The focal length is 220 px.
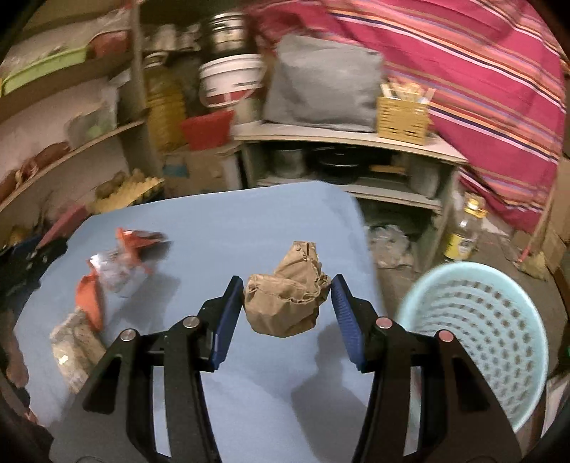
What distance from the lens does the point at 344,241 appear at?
314mm

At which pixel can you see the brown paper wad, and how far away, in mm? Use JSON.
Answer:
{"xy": [289, 295], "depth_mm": 99}

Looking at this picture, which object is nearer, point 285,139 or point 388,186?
point 285,139

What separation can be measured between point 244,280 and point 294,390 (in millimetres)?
152

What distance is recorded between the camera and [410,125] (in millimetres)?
522

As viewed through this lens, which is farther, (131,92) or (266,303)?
(131,92)

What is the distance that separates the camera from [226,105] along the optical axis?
82.0 centimetres

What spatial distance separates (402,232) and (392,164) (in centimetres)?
27.6

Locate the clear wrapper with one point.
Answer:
(117, 267)

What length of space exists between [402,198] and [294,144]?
0.45 metres

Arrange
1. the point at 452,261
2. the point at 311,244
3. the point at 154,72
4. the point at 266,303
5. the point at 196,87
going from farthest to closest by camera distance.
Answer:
the point at 196,87 → the point at 452,261 → the point at 154,72 → the point at 311,244 → the point at 266,303

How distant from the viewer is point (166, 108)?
767mm

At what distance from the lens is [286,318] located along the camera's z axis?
0.325ft

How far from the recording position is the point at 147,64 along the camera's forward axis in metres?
0.63

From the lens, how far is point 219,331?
0.231ft

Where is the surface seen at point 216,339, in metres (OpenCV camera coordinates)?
(-0.024, 0.039, 0.067)

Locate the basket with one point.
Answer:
(481, 331)

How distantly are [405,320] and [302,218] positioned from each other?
0.785 ft

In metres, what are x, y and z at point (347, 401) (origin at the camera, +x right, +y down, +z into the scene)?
(0.054, 0.151, 0.139)

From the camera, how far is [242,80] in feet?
2.53
